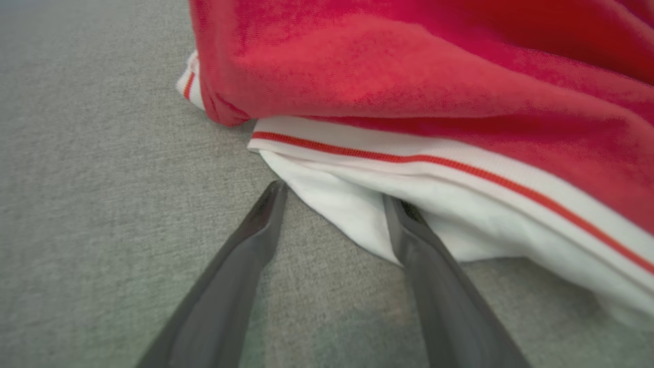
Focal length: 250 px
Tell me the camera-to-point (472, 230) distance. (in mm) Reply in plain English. Point (472, 230) sits about 81 millimetres away.
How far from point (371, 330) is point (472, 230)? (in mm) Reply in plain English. Approximately 46 millimetres.
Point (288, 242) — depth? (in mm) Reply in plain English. Around 87 millimetres.
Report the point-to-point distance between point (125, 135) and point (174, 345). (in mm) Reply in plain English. About 96 millimetres apart.
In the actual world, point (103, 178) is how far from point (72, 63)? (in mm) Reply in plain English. Somewhere around 95 millimetres.
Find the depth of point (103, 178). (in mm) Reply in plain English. Looks like 96 millimetres.
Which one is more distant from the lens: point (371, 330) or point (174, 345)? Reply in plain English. Farther: point (371, 330)
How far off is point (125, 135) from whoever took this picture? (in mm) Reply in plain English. Looks like 107 millimetres.
